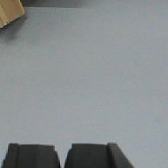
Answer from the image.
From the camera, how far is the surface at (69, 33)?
About 187 cm

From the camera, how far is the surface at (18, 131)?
About 141 cm

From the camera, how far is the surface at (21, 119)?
About 145 cm

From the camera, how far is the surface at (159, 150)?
About 136 cm

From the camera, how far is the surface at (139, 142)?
About 138 cm

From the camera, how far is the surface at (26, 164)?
About 12 cm

